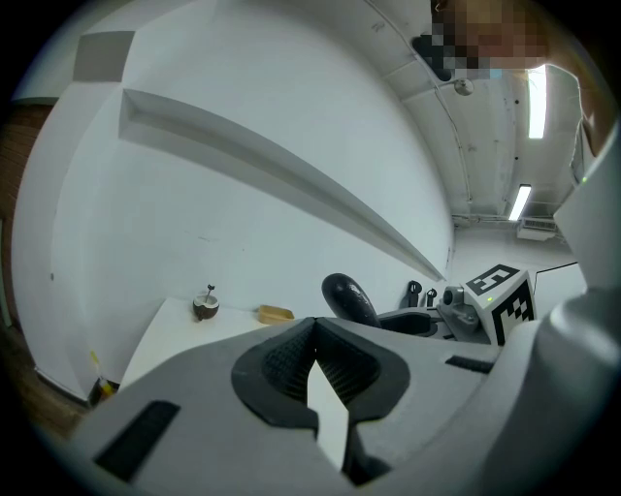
Prompt: Less than 110 cm between the lens and point (x=403, y=302)?
1) No 2) Yes
Response: 1)

Prompt: Please tell me the depth of the eggplant at (x=348, y=297) as seen from the camera.
1) 29 cm 2) 15 cm 3) 8 cm
Response: 2)

Prompt: From the viewpoint of this shot, is point (x=362, y=221) under 230 cm away?
1) Yes 2) No
Response: 1)

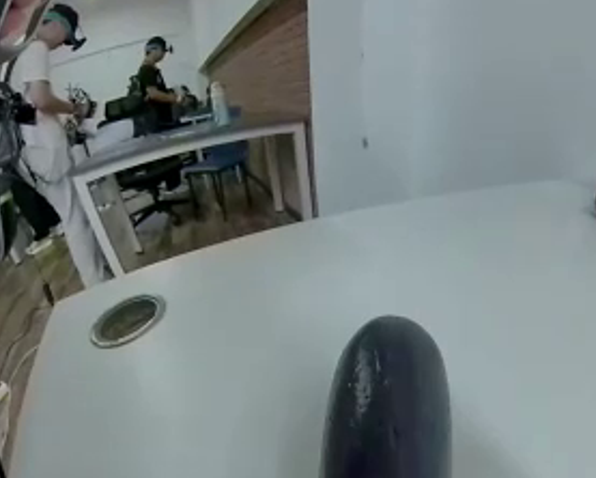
Prompt: Less than 10 cm between the lens and point (x=308, y=313)?
1) Yes 2) No
Response: 2)

Prompt: Please tell me the depth of the round grommet at (x=128, y=319) as seen from the camera.
1) 102 cm 2) 53 cm 3) 27 cm 4) 14 cm
Response: 3)

Prompt: From the viewpoint of this shot, is the eggplant at (x=386, y=442) under 16 cm away?
1) No 2) Yes
Response: 2)

